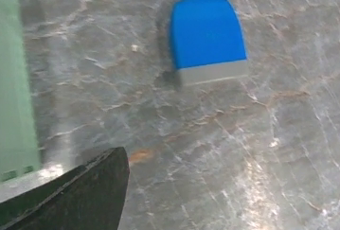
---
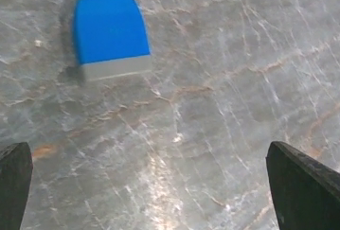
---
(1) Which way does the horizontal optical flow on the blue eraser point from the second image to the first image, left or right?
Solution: Right
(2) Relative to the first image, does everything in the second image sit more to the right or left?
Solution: Left
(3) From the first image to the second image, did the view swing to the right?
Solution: Yes
